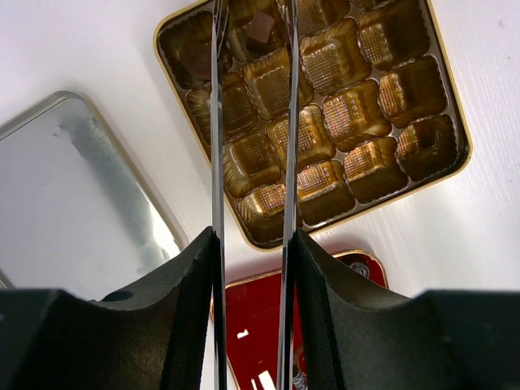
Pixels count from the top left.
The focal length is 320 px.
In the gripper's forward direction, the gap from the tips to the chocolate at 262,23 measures 6.0 inches.
